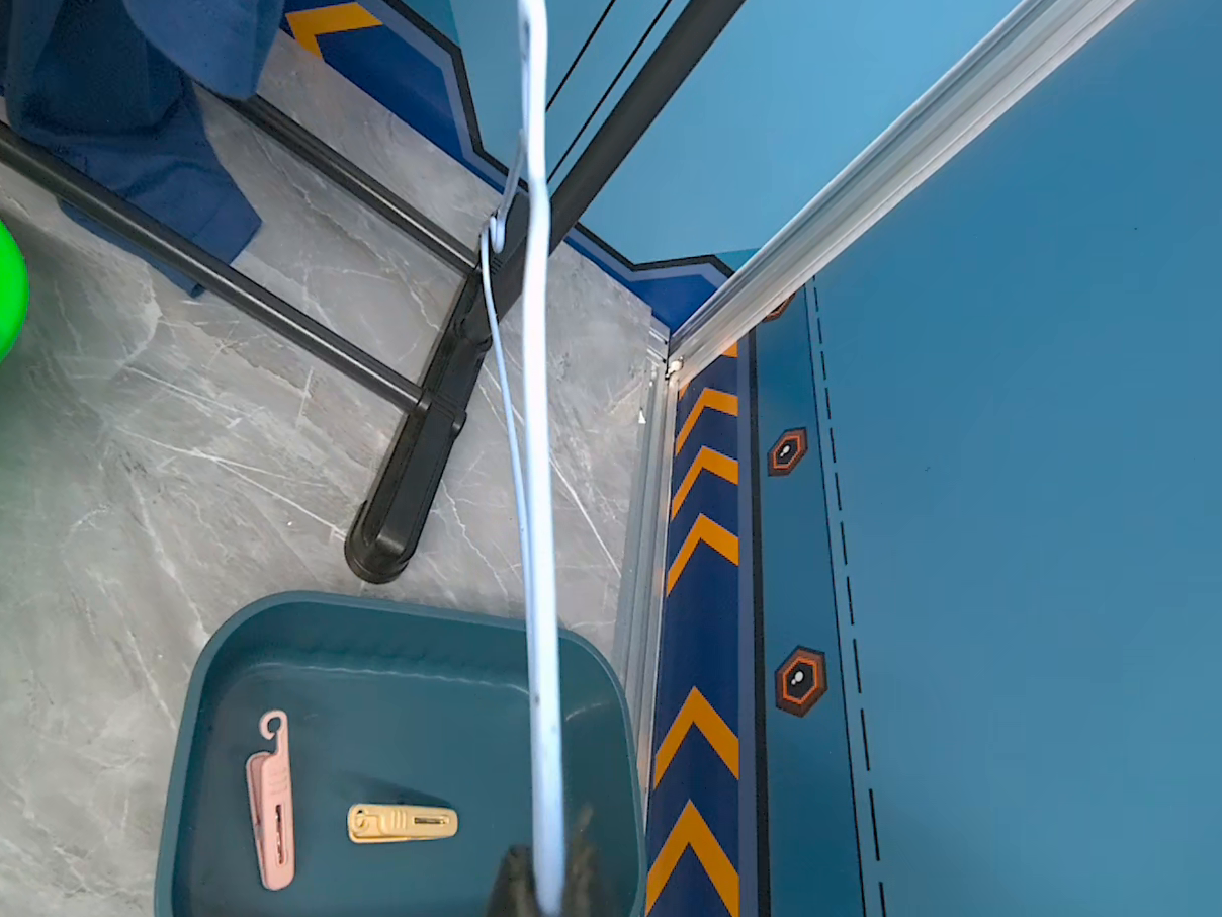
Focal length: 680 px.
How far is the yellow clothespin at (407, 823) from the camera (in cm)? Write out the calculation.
Physical span ≈ 5.9 cm
Endpoints: (348, 823), (458, 823)
Span in the image = 458 - 348 = 110 px
Distance from the camera = focal length * physical span / span in the image = 680 * 5.9 / 110 = 36.5 cm
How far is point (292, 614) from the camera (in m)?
0.345
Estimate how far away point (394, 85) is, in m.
0.651
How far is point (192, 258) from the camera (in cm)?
42.6
